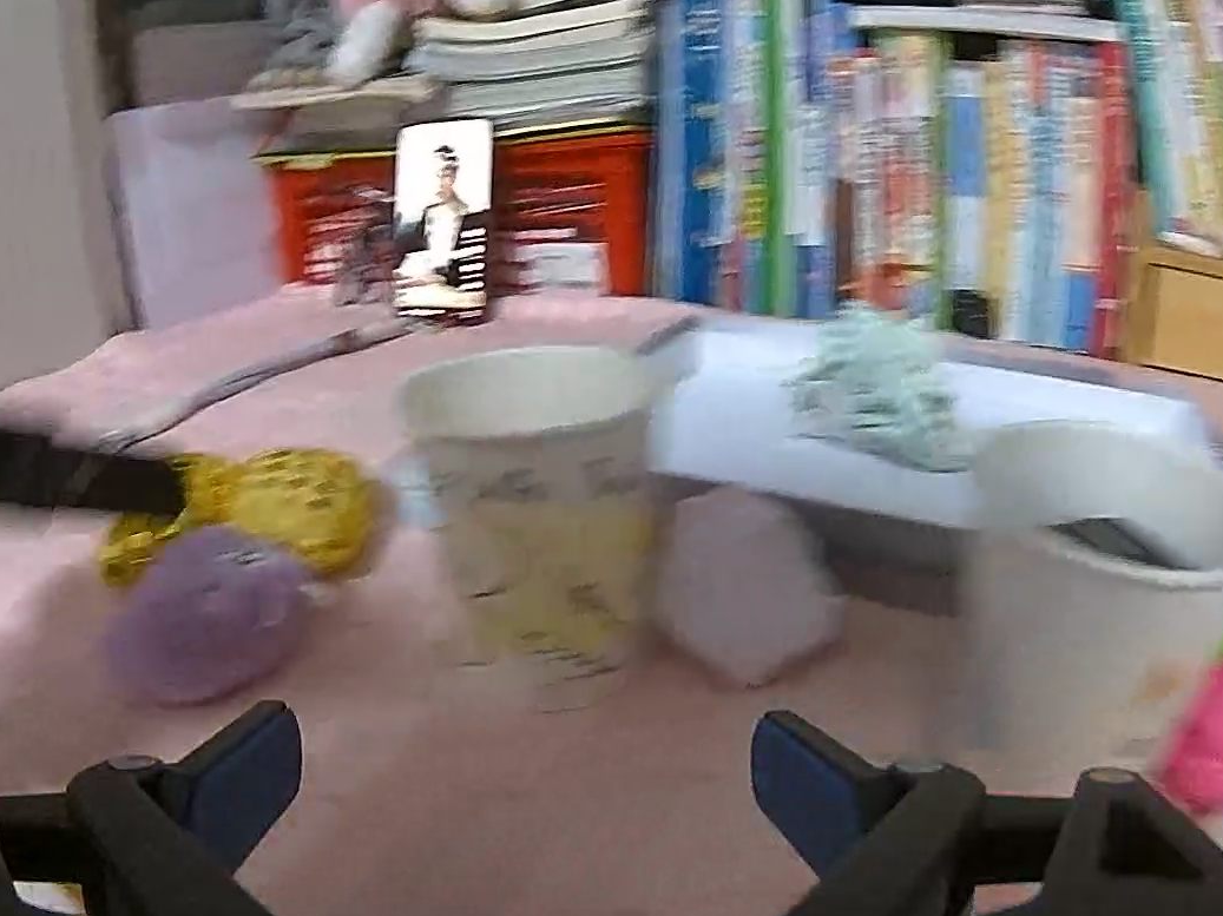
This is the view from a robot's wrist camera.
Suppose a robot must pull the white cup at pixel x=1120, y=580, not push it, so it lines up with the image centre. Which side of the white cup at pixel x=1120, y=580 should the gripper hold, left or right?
left
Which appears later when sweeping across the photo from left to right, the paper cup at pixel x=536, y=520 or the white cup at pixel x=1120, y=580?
the white cup
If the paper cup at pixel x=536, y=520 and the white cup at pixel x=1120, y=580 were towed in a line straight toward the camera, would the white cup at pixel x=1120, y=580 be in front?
yes
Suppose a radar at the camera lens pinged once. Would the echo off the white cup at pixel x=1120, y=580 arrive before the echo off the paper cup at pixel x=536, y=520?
yes
